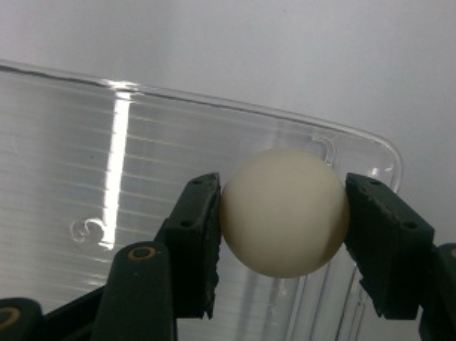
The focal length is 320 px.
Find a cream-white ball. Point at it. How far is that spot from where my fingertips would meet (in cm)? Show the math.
Where the fingertips would meet: pixel (282, 200), depth ≈ 11.4 cm
Cream-white ball: pixel (285, 213), depth ≈ 7.9 cm
Ahead = object depth − fingertip depth = 7.9 − 11.4 = -3.5 cm
Right of the fingertips ≈ -0.2 cm
Down from the fingertips ≈ 0.1 cm
Total distance = √(ahead² + right² + down²) = √((-3.5)² + (-0.2)² + 0.1²) = 3.5 cm
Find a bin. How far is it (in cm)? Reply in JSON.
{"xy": [51, 149], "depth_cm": 17.8}
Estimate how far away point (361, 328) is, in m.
0.21
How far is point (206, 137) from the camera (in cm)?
17.8
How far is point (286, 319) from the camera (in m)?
0.20
